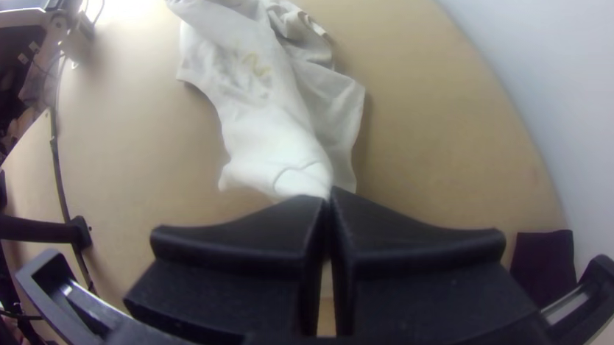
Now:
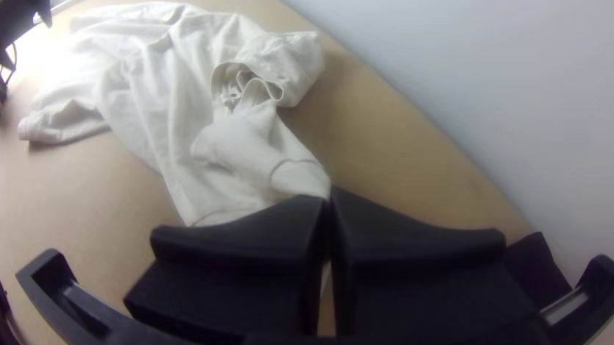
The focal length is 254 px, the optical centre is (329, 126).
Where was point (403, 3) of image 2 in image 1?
out of view
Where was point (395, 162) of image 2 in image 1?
[481, 136]
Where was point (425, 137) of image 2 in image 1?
[507, 119]
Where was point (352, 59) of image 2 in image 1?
[457, 32]
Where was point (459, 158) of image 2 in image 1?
[529, 144]
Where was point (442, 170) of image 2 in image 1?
[514, 151]
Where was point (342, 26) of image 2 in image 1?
out of view
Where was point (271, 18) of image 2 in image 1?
out of view
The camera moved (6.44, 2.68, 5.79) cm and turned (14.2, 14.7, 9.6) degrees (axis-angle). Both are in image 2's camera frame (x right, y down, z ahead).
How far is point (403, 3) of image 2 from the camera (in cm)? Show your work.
In image 1: out of view, so can't triangulate
Depth ≈ 44.0 cm
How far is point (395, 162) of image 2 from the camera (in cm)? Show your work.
In image 1: (481, 136)
Lens distortion: too large to triangulate
Depth ≈ 33.5 cm
